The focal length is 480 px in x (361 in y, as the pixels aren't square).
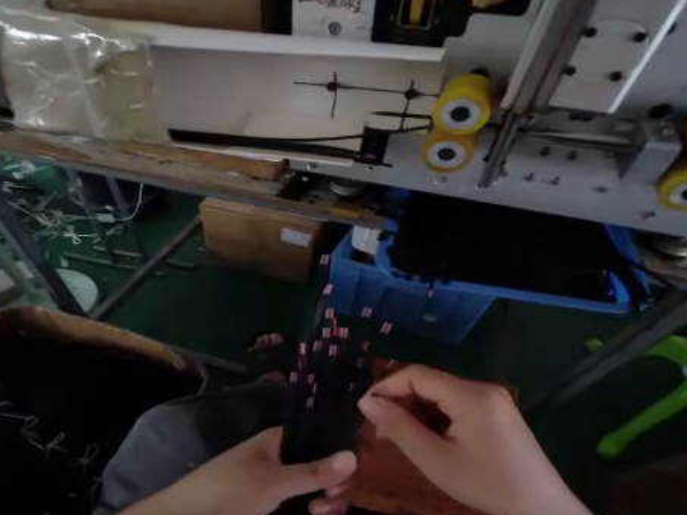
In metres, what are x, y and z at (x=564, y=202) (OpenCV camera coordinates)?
(0.188, -0.061, 0.428)

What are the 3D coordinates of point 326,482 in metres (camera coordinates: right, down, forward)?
(-0.010, 0.169, 0.259)

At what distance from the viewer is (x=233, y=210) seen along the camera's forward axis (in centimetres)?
121.8

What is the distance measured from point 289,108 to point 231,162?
0.170 meters

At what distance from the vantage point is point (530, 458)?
0.806 feet

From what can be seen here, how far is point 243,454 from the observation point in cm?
27.8

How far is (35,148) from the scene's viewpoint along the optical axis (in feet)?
1.916

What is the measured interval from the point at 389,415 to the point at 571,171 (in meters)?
0.297

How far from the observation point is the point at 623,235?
47.8cm

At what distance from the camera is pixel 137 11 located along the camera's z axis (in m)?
0.420

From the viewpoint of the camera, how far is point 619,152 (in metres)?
0.343

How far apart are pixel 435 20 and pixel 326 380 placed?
1.053 ft

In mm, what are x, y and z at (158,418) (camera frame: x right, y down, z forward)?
(-227, 260, 553)

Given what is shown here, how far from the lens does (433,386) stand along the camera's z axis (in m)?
0.259

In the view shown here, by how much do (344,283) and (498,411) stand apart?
1.061m

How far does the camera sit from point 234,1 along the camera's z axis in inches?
15.54
